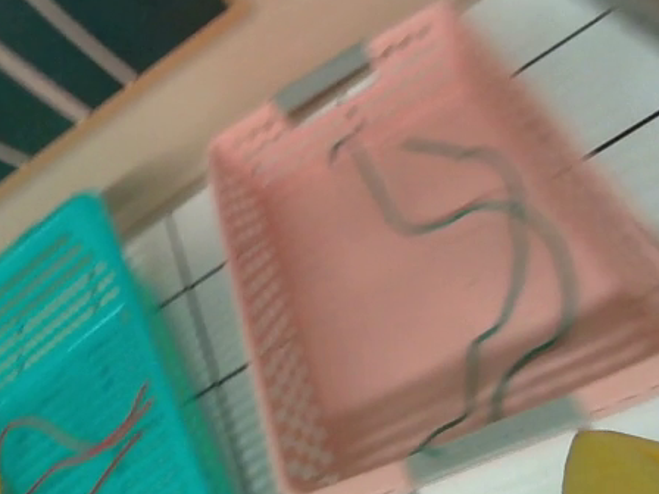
### What direction, left or right, puts the gripper in line with the pink basket @ 365,312? Return JSON.
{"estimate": "right"}

### Would moving the gripper 52 cm in its pointing direction leave it still before the pink basket @ 365,312? Return JSON.
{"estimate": false}

